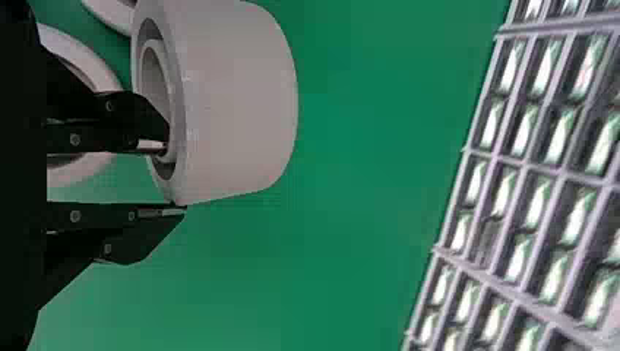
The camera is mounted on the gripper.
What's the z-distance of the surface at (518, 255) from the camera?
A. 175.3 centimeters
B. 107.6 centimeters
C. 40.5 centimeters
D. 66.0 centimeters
C
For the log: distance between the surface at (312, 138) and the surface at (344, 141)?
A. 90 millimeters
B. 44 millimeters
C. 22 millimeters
B
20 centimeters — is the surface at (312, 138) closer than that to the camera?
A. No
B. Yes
A
